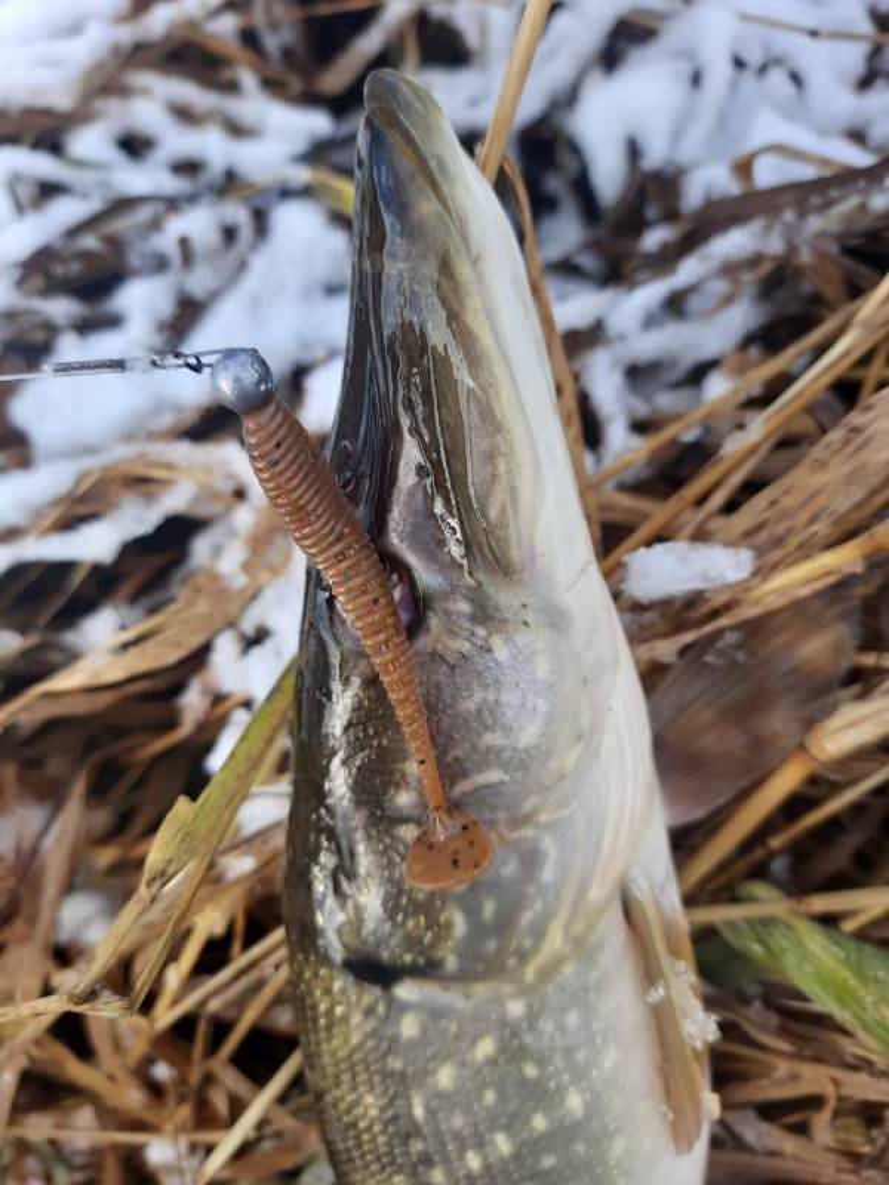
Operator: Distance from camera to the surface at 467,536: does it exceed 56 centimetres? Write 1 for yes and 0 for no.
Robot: 0
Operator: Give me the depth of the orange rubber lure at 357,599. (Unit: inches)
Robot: Close to 8.9 inches.
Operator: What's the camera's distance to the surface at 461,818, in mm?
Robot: About 259 millimetres.
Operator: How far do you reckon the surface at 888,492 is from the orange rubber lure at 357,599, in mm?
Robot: About 130 millimetres apart.
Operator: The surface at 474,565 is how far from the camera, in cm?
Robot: Close to 25.2 centimetres.
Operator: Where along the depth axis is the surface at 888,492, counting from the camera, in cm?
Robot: It's 30.6 centimetres away.
